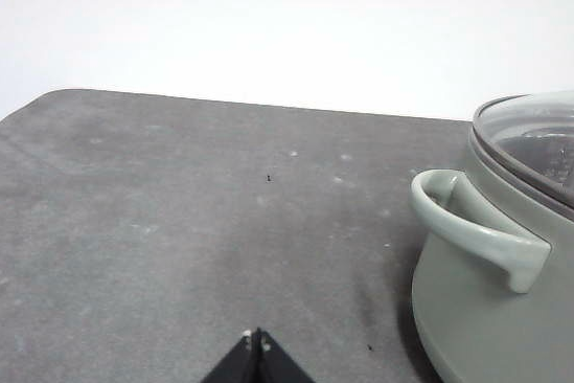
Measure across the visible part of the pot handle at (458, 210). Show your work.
True size ≈ 7.1 cm
Edge pixels: (415, 175), (536, 275)
Apparent size = sqrt((536 - 415)^2 + (275 - 175)^2) = 157 px
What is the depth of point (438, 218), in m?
0.205
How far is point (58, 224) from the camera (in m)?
0.409
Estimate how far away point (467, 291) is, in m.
0.233
